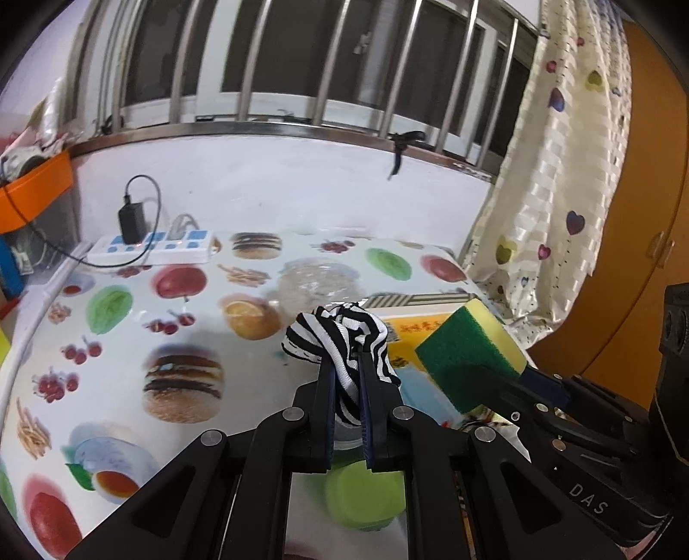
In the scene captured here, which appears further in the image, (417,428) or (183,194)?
(183,194)

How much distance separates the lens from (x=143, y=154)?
34.6cm

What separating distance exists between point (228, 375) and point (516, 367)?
0.26 metres

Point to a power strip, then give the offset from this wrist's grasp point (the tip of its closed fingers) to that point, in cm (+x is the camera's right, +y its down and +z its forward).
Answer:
[155, 247], offset (-31.7, -11.1, 23.1)

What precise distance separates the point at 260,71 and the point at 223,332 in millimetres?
503

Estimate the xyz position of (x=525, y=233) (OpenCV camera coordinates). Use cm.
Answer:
(46.8, -15.2, 55.5)

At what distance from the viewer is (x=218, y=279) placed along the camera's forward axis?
371mm

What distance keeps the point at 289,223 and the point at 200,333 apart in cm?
31.9

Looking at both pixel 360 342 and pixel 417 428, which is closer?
pixel 417 428

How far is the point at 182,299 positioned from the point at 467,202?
0.67 metres

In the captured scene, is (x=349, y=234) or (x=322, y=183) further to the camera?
(x=349, y=234)

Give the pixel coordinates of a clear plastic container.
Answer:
[316,280]

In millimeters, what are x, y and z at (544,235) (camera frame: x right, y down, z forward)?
(588, -166, 598)

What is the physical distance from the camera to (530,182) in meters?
0.48

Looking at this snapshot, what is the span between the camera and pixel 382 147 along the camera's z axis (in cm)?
48.3

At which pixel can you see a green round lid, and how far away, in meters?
(366, 495), 0.137 meters

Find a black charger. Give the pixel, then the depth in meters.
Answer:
(131, 222), 0.329 meters

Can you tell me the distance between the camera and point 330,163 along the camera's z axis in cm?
47.7

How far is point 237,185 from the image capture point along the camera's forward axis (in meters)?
0.45

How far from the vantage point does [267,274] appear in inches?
15.97

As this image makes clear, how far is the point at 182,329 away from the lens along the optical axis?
0.927ft

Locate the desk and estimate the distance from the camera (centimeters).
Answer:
[129,344], 24.0 centimeters
